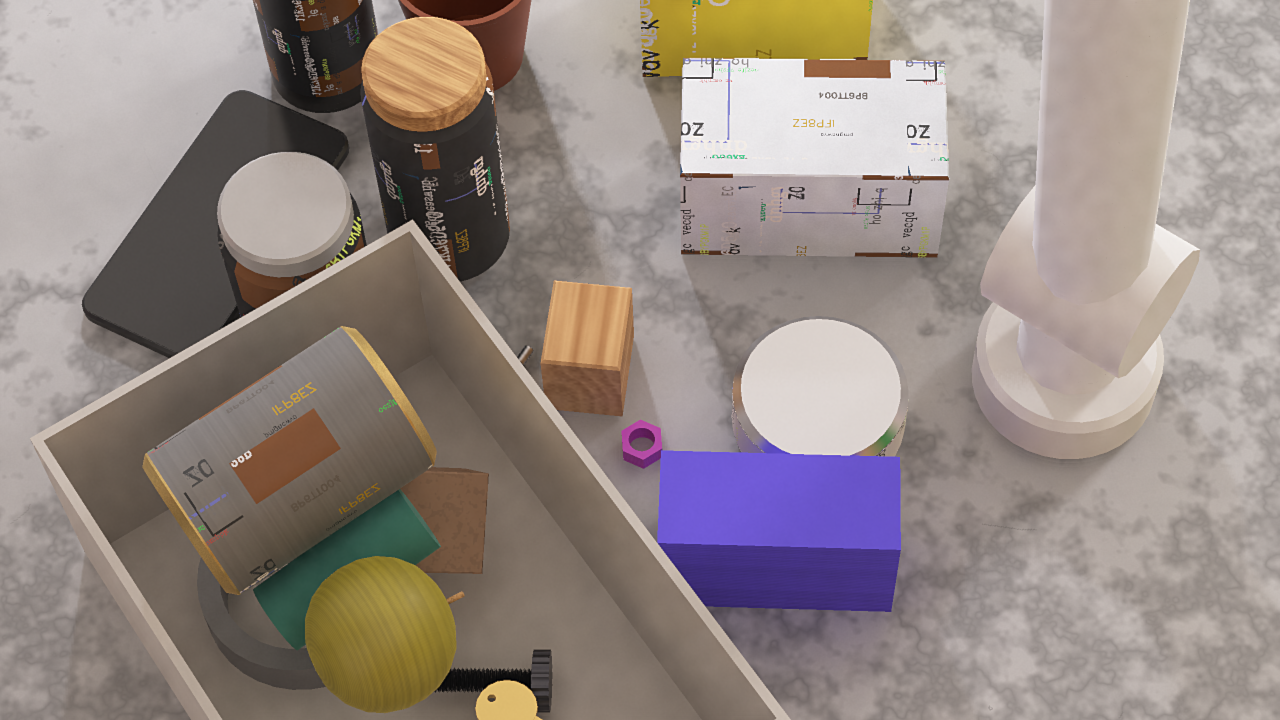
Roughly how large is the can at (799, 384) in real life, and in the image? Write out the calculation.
True span ≈ 8.4 cm
Edge pixels: (733, 383), (907, 387)
Span in the image = √((907 − 733)² + (387 − 383)²) = 174 px
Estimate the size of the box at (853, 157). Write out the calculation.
True span ≈ 13.0 cm
Edge pixels: (681, 156), (948, 159)
Span in the image = √((948 − 681)² + (159 − 156)²) = 267 px
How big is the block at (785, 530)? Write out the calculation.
True span ≈ 11.0 cm
Edge pixels: (658, 527), (900, 534)
Span in the image = √((900 − 658)² + (534 − 527)²) = 242 px
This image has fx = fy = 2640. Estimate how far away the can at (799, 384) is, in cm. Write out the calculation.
Distance = focal length × true span / span in the image = 2640 × 8.4 / 174 = 127.4 cm
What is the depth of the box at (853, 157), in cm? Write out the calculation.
Distance = focal length × true span / span in the image = 2640 × 13.0 / 267 = 128.5 cm
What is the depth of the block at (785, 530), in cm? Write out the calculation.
Distance = focal length × true span / span in the image = 2640 × 11.0 / 242 = 120.0 cm
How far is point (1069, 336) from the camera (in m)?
1.203
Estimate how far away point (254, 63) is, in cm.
141.6
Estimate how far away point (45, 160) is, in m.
1.388
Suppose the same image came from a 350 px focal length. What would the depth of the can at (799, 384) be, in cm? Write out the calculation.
Distance = focal length × true span / span in the image = 350 × 8.4 / 174 = 16.9 cm
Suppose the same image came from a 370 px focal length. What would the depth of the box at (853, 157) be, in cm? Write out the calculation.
Distance = focal length × true span / span in the image = 370 × 13.0 / 267 = 18.0 cm
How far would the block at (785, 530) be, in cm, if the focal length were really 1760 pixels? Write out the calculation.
Distance = focal length × true span / span in the image = 1760 × 11.0 / 242 = 80.0 cm
